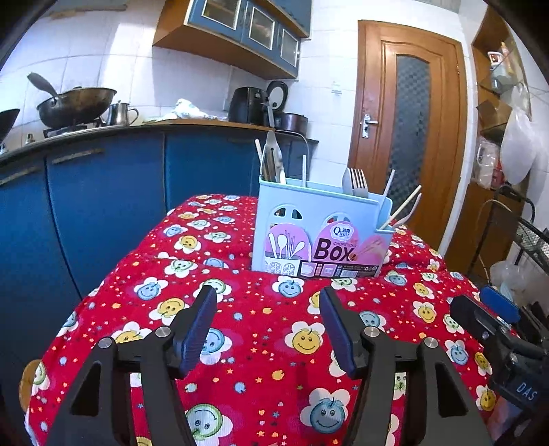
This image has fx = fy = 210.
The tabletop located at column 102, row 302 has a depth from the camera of 0.16 m.
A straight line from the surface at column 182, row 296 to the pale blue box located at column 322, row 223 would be 0.17 m long.
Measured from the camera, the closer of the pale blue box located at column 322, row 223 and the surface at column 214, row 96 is the pale blue box located at column 322, row 223.
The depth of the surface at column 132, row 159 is 0.48 m.
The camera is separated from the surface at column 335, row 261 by 0.26 m.
